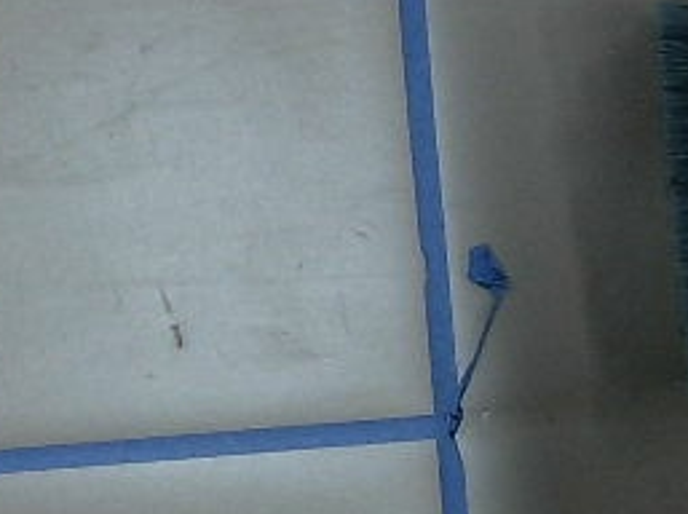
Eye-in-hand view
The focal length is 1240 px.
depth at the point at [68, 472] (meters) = 0.50
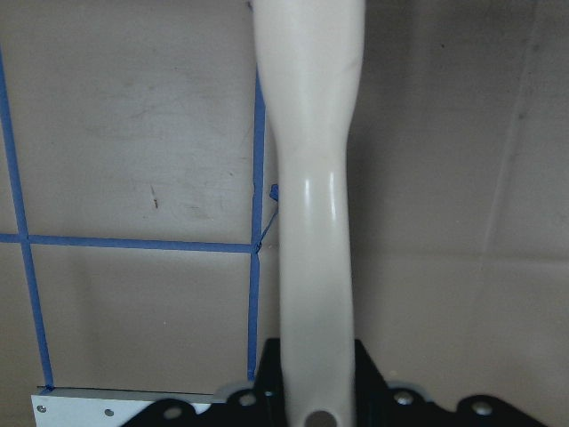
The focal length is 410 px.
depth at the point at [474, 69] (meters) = 0.37
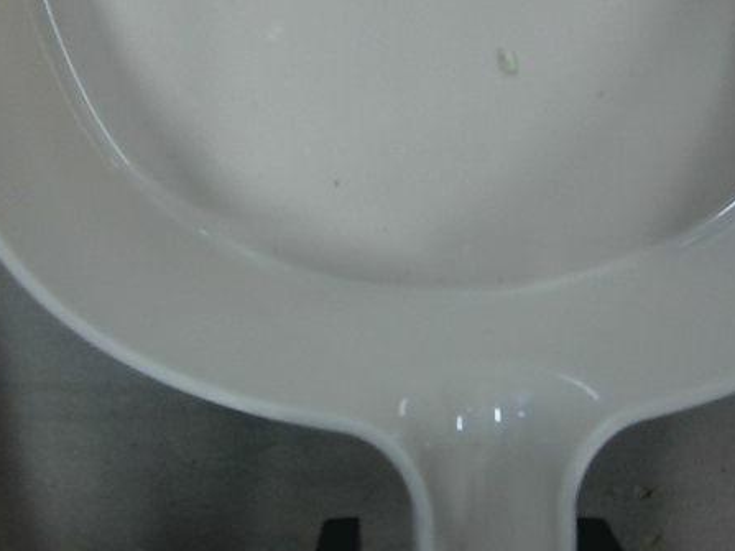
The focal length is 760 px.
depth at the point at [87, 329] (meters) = 0.14
